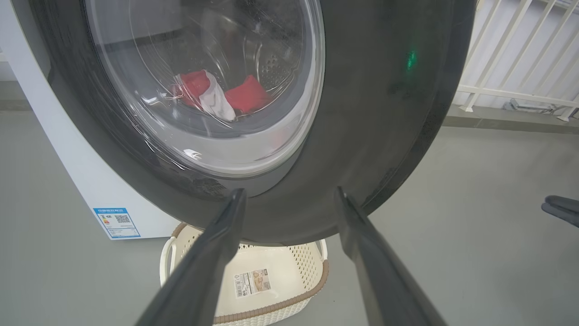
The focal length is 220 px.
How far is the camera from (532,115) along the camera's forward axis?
4.527 ft

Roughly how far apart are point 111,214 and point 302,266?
1.434 feet

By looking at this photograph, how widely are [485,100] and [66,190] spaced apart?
6.913 feet

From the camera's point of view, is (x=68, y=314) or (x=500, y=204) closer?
(x=68, y=314)

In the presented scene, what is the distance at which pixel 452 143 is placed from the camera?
3.588ft

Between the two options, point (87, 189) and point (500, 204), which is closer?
point (87, 189)

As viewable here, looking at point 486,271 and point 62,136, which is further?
point 486,271

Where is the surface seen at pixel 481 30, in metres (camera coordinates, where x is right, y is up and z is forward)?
(1.018, 0.672, 1.110)

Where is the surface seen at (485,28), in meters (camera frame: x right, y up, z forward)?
(1.022, 0.674, 1.091)

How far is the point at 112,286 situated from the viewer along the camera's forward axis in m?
0.467

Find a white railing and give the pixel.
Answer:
(516,54)

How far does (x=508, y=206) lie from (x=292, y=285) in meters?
0.847

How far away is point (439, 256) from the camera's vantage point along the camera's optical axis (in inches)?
23.36

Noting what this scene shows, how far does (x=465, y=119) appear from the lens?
1247mm

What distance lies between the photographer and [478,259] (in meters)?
0.595

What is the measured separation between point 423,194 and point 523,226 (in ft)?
1.079

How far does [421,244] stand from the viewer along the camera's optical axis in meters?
0.623

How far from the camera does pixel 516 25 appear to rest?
1050 millimetres
